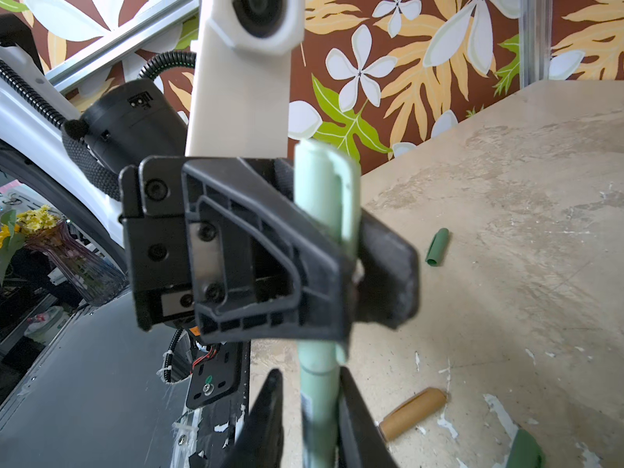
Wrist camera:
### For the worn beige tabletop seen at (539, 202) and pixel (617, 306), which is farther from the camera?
worn beige tabletop seen at (539, 202)

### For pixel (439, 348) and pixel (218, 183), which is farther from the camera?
pixel (439, 348)

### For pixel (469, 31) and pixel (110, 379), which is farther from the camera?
pixel (469, 31)

